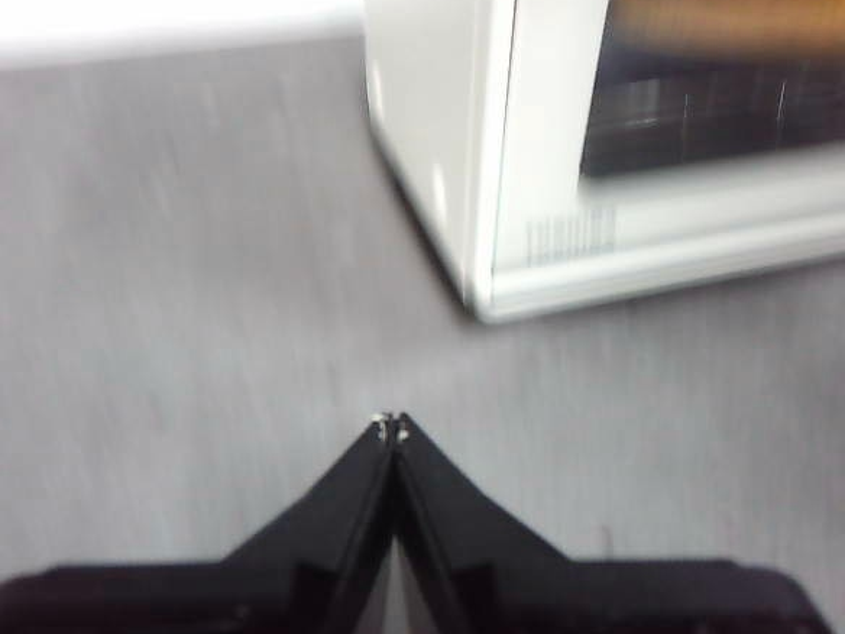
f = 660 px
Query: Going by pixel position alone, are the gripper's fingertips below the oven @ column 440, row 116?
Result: Yes.
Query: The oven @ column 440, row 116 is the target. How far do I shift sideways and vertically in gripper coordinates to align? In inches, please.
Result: The alignment correction needed for the oven @ column 440, row 116 in gripper coordinates is 0.7 in to the right and 1.9 in up.
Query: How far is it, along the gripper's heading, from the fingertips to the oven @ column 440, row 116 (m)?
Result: 0.178 m in the pointing direction.
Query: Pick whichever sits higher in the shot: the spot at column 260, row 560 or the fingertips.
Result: In the shot, the fingertips appear higher than the spot at column 260, row 560.
